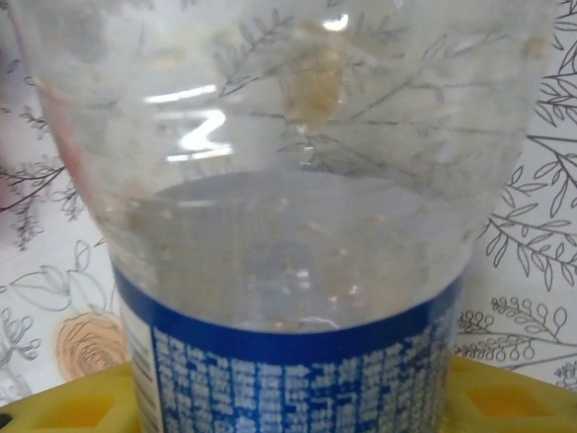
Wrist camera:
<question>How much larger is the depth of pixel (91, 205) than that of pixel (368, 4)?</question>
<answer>3.1cm.</answer>
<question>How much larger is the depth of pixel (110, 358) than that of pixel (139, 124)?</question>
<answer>2.2cm.</answer>
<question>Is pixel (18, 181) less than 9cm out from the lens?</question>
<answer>No.</answer>
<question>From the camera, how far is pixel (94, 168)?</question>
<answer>11.7cm.</answer>
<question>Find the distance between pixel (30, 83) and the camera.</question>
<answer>12.1cm.</answer>
